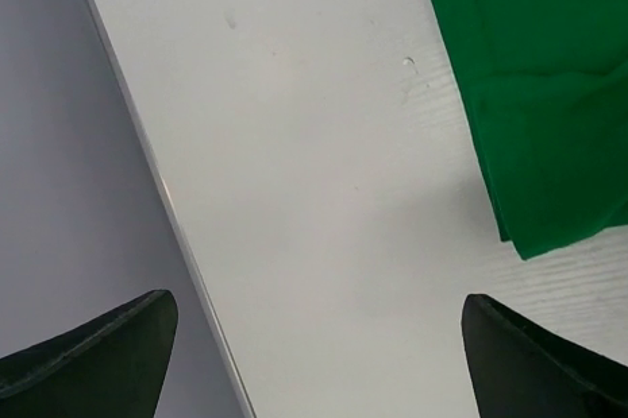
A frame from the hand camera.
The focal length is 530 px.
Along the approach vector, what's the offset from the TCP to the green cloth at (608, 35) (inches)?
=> Roughly 4.6 in.
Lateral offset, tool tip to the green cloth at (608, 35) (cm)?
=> 11.4 cm to the right, roughly.
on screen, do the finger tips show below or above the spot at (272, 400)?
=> In the photo, the finger tips are above the spot at (272, 400).
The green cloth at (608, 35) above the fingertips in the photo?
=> Yes.
